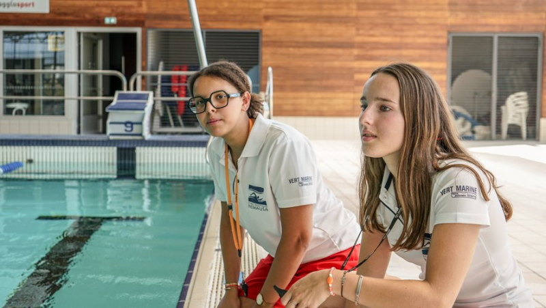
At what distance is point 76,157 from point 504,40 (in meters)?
8.26

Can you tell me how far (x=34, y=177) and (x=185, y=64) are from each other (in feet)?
16.5

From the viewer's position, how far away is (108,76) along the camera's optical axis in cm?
1356

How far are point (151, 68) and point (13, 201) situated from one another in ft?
20.9

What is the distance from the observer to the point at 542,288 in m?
2.93

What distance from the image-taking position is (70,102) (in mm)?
11891

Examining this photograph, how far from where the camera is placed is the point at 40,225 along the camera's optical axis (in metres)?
5.09

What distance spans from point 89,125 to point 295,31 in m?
4.41

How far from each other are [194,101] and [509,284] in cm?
109

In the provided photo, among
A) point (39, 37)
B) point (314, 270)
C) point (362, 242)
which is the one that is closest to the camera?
point (362, 242)

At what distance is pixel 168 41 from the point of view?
12078 mm

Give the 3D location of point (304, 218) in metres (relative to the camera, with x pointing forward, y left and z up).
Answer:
(1.89, -0.09, -0.19)

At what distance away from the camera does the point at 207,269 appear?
3.24 m

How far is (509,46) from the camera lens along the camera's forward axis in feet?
40.0

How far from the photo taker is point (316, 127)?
12.2 meters

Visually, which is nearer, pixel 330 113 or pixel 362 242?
pixel 362 242

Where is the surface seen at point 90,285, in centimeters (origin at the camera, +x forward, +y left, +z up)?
(356, 102, -74)

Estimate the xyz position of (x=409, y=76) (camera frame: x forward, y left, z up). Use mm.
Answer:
(1352, -290, 165)

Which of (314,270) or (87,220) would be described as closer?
(314,270)

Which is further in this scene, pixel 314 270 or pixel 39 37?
pixel 39 37

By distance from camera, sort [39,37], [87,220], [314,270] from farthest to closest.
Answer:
[39,37] → [87,220] → [314,270]

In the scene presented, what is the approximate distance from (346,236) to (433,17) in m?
10.8

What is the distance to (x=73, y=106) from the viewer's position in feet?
39.1
